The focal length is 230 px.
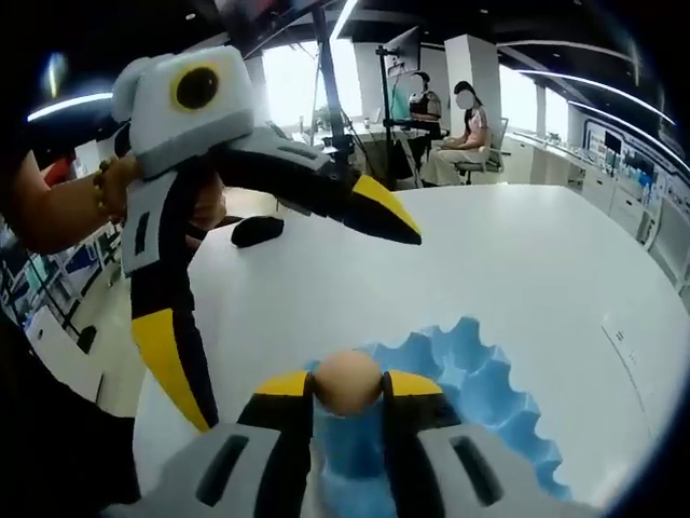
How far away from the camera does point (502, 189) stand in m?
0.476

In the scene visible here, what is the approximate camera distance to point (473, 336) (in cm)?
16.0

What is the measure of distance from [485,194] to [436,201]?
5.87 inches

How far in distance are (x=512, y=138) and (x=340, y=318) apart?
3.312 metres

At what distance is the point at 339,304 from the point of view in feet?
0.796

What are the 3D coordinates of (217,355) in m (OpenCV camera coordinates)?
(-0.139, 0.095, 0.198)

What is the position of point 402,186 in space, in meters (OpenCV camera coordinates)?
(0.503, -0.732, 1.966)

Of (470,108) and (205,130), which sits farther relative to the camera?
(470,108)

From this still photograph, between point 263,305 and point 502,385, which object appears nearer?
point 502,385

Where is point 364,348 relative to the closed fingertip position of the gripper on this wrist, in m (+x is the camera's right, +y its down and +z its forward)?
(0.001, 0.007, 0.035)

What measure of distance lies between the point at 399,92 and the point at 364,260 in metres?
1.553

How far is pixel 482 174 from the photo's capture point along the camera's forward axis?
1.678 metres

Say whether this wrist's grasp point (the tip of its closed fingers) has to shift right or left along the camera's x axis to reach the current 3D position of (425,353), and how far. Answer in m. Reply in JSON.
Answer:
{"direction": "right", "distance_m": 0.046}

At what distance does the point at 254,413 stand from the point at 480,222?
411 millimetres

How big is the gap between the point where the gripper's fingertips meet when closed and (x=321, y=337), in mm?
93

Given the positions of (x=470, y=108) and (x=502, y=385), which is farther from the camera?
(x=470, y=108)

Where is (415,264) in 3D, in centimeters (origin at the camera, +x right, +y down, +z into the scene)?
(8.6, -0.1, 28.1)

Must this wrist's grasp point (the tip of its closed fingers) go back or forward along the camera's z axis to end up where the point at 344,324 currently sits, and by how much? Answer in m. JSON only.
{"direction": "forward", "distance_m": 0.094}

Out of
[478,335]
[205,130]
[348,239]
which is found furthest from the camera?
[348,239]

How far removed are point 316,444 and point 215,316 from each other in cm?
19.5

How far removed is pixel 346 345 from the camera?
0.661 ft

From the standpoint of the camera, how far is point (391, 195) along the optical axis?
12.4 centimetres

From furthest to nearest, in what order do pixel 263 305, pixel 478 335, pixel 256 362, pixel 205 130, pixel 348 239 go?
pixel 348 239, pixel 263 305, pixel 256 362, pixel 478 335, pixel 205 130

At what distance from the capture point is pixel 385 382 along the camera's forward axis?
101mm

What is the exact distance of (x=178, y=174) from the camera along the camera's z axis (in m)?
0.092

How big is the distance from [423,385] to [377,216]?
3.51 inches

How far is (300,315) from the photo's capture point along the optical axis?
9.29 inches
